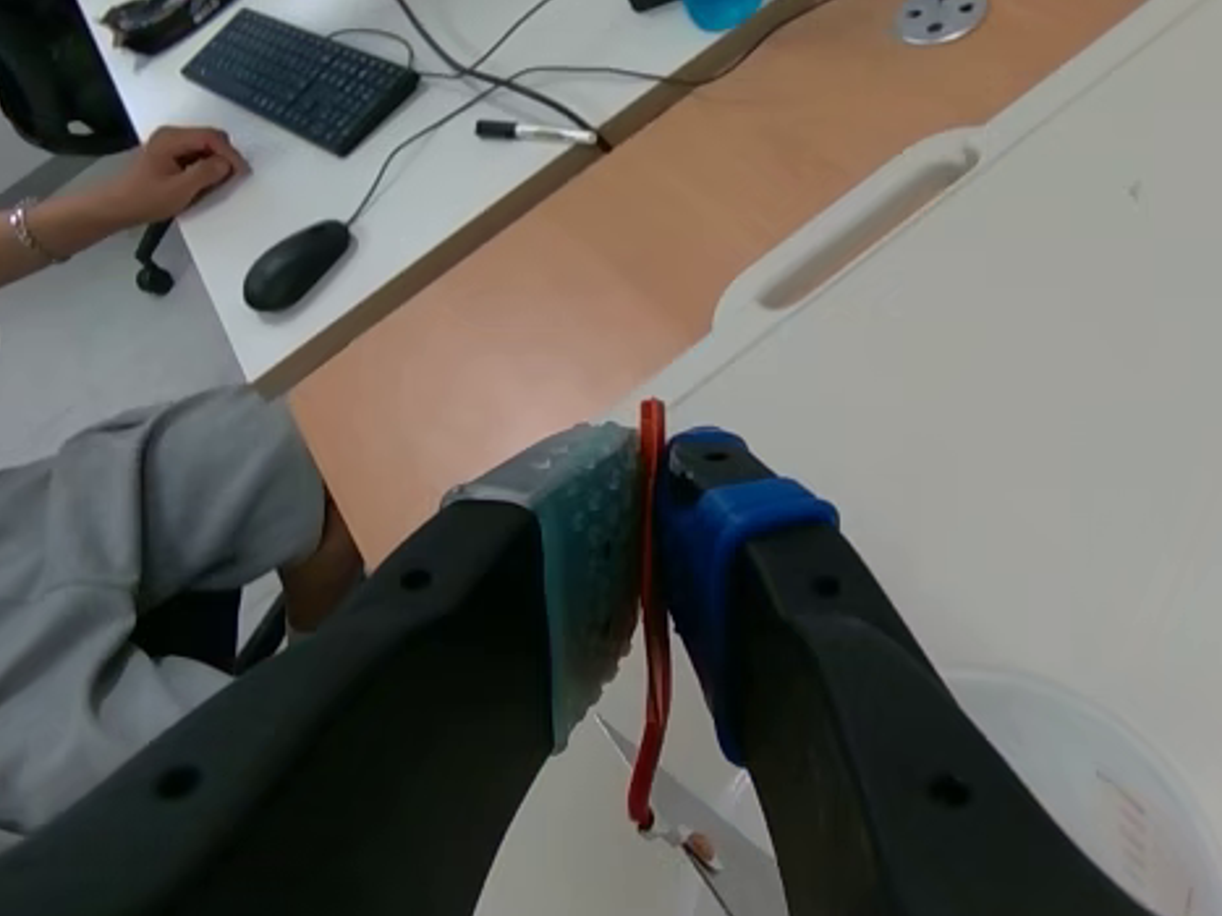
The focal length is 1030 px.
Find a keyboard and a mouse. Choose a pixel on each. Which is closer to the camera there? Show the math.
Keyboard: pixel (320, 87), depth ≈ 106.3 cm
Mouse: pixel (283, 276), depth ≈ 86.9 cm
Comparison: 86.9 < 106.3
Closer to the camera: mouse
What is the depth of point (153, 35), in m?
1.30
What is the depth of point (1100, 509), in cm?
30.1
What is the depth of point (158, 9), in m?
1.32
